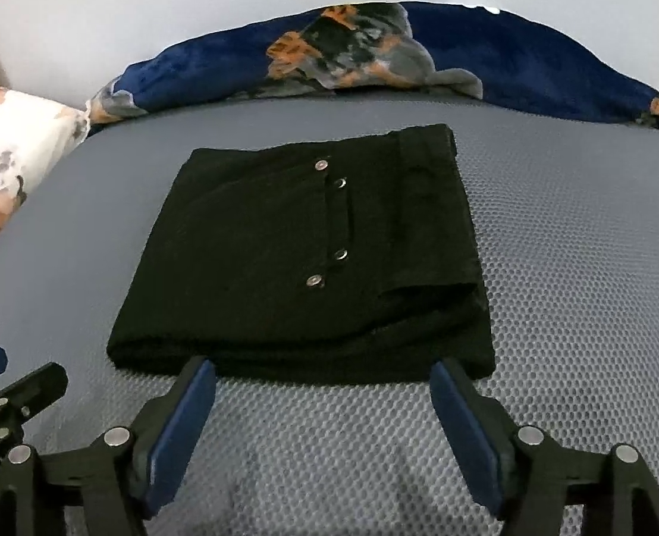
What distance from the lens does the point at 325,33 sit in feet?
1.341

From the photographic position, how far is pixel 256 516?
16.5 centimetres

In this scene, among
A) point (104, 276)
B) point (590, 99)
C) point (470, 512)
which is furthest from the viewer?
point (590, 99)

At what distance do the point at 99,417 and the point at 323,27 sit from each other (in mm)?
491

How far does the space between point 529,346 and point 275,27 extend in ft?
1.574

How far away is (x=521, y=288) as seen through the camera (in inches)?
9.31

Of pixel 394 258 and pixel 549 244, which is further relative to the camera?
pixel 549 244

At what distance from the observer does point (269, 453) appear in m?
0.189

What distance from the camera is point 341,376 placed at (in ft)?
0.687

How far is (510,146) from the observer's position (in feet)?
1.139

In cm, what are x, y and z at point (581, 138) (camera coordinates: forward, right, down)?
(35.0, 30.7, -15.6)

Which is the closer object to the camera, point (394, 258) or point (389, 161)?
point (394, 258)

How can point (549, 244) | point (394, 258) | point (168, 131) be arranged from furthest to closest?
point (168, 131), point (549, 244), point (394, 258)

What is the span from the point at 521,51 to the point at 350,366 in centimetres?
42.8

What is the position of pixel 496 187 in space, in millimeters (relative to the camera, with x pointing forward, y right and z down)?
(309, 154, -74)

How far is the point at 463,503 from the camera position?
156 mm

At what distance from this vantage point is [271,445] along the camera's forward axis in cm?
19.2

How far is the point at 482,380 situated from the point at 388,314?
0.073m

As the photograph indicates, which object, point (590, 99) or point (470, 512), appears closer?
point (470, 512)

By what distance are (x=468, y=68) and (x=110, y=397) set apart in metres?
0.495

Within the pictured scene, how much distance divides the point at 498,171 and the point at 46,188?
0.636m

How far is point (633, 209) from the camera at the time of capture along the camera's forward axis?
268mm

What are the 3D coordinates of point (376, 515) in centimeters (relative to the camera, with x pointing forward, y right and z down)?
(16.0, 2.5, 12.9)
